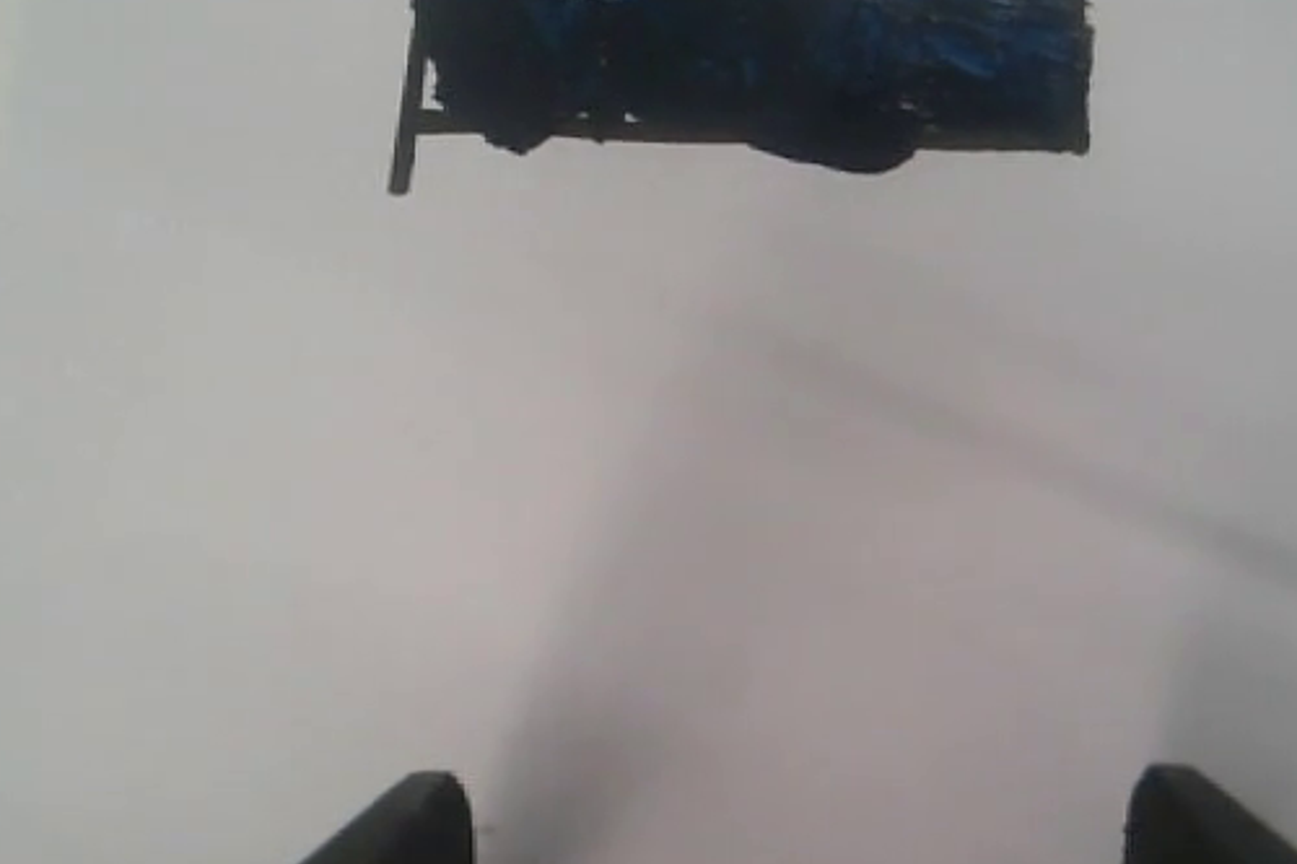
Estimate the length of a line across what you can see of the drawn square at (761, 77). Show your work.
Actual span ~ 8.4 cm
Endpoints: (405, 77), (1090, 77)
Span in the image = 1090 - 405 = 685 px
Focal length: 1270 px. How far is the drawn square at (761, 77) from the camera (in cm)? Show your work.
Distance = focal length * actual span / span in the image = 1270 * 8.4 / 685 = 15.6 cm
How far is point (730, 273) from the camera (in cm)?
14.9
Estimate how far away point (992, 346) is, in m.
0.145
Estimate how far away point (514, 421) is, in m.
0.146
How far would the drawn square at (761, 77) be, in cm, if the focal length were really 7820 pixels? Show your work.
Distance = focal length * actual span / span in the image = 7820 * 8.4 / 685 = 95.9 cm
